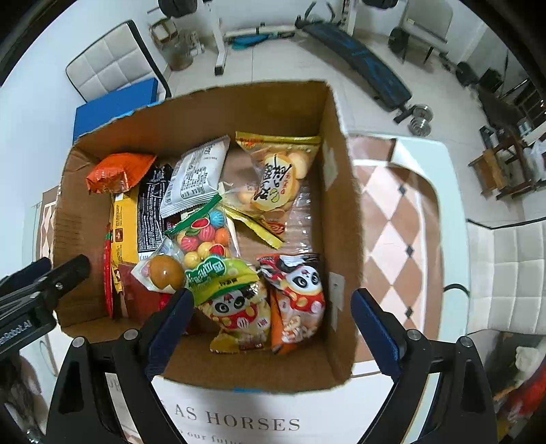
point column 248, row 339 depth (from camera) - 7.1 inches
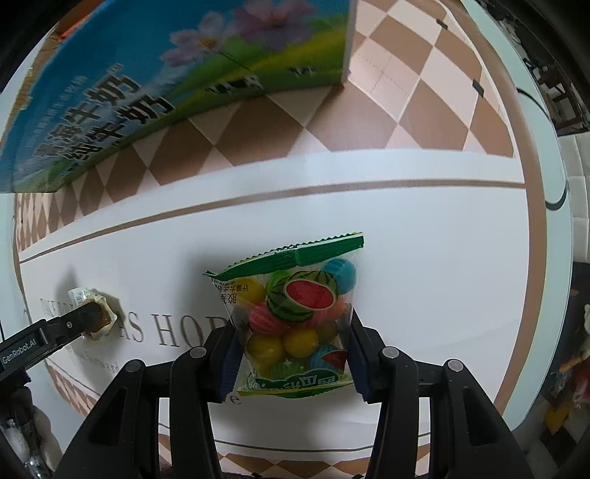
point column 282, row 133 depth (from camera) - 4.1 inches
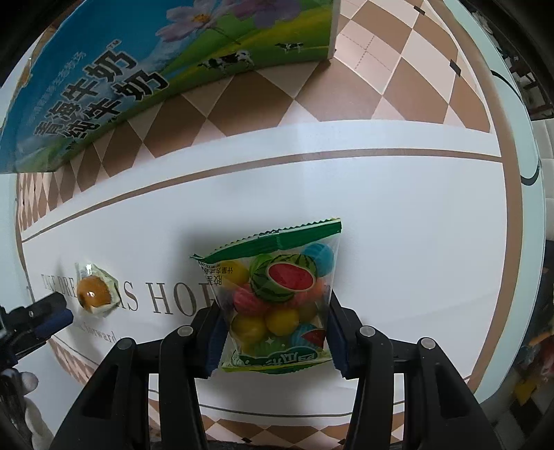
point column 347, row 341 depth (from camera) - 2.8 inches
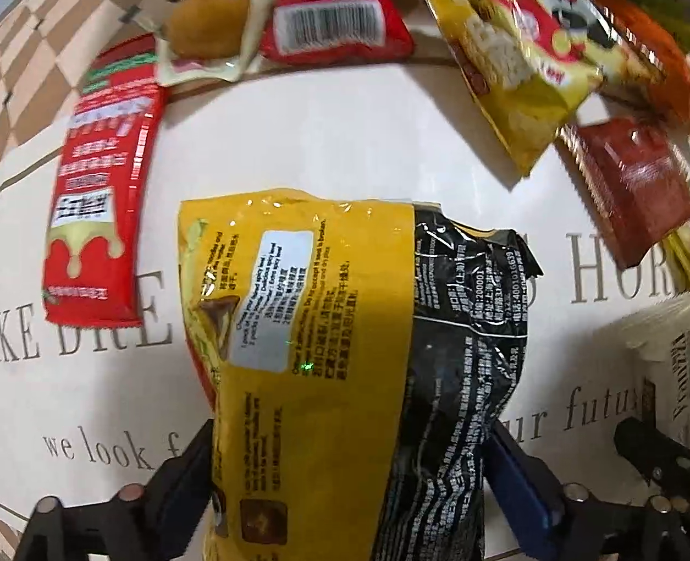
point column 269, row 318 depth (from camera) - 3.2 inches
